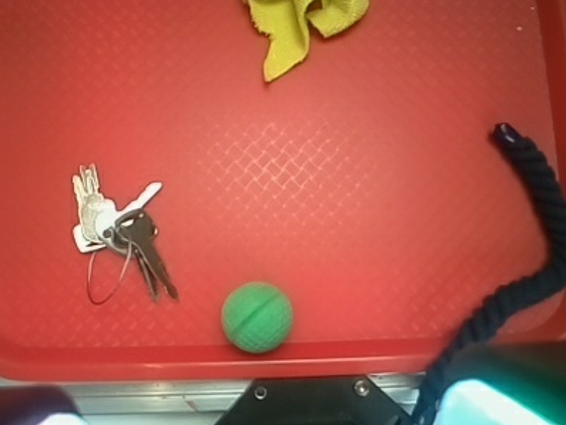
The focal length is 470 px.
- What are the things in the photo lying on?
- They are lying on a red tray with a textured surface.
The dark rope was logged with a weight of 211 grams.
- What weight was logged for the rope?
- The rope's logged weight is 211 grams.
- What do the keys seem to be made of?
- Mostly metal
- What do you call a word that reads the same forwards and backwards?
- A palindrome
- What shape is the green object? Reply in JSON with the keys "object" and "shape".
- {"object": "green object", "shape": "round"}
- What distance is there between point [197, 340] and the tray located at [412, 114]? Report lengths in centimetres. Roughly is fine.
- 22cm
